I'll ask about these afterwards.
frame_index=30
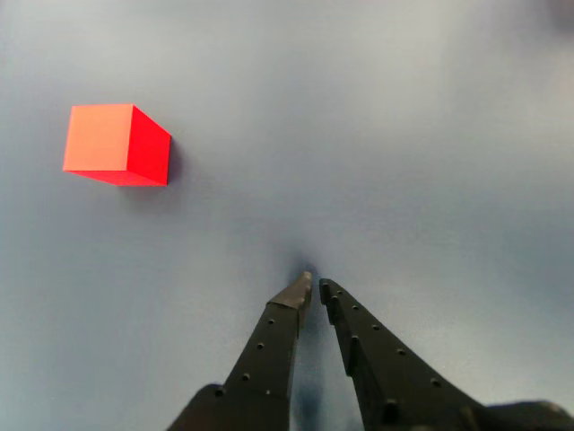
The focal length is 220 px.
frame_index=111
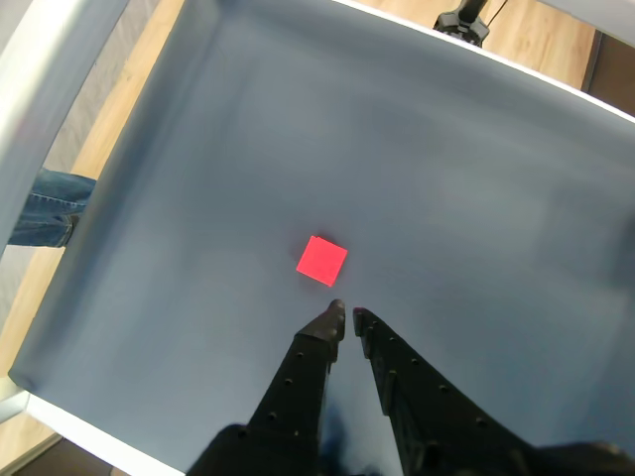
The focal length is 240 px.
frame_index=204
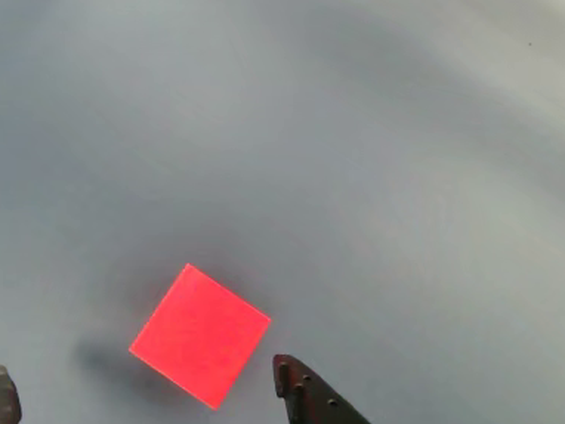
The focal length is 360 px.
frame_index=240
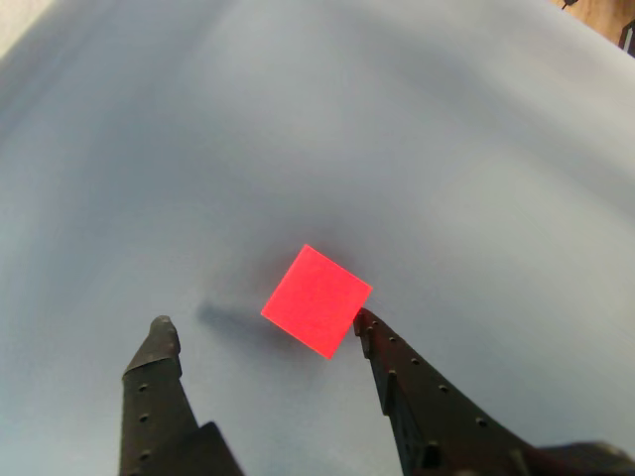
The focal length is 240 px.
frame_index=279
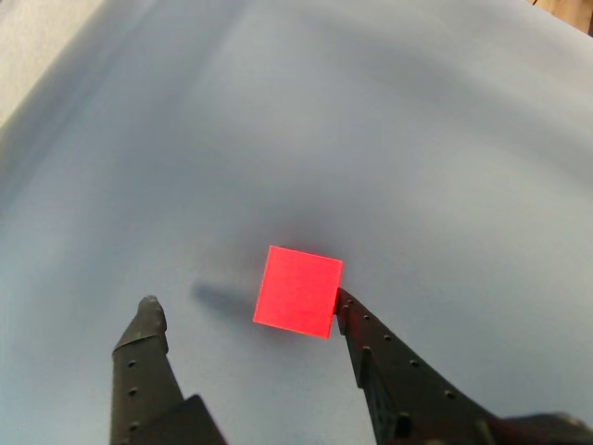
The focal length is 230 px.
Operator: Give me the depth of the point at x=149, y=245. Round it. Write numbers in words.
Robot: Fourteen centimetres
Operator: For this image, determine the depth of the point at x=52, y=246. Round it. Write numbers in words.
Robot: Thirteen centimetres
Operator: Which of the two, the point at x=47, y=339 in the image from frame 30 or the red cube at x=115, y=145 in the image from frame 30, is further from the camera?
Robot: The point at x=47, y=339 in the image from frame 30
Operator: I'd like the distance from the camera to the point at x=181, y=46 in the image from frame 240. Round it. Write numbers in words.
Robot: Sixteen centimetres
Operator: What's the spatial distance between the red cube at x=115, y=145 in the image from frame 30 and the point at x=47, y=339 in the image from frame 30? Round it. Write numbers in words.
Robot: Fifteen centimetres
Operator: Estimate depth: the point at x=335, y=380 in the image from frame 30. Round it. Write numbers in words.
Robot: Fourteen centimetres
